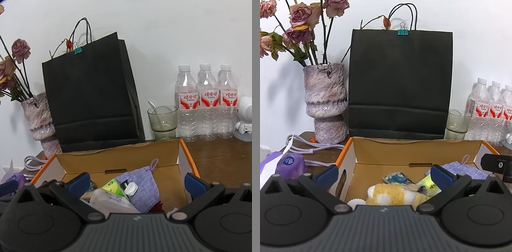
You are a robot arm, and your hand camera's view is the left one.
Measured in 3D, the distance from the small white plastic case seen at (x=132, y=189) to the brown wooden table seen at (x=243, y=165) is 28 centimetres.
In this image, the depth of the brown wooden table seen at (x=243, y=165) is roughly 26 centimetres.
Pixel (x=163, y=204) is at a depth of 24 centimetres.
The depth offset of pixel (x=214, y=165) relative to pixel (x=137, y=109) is -11 centimetres.
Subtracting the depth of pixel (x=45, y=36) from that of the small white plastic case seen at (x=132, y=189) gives -18 centimetres.
